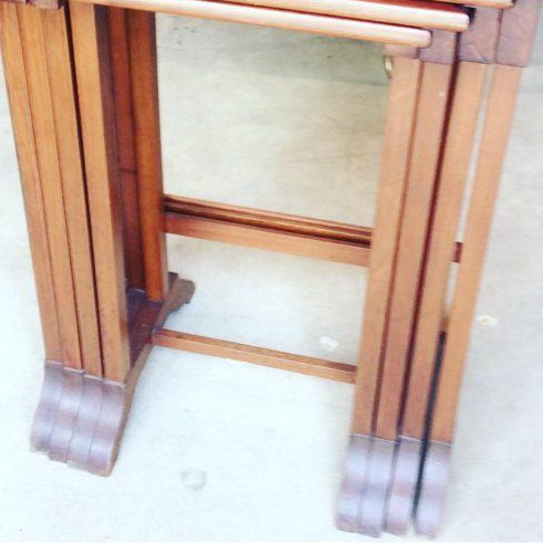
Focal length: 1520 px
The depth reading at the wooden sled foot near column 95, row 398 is 1.54m.
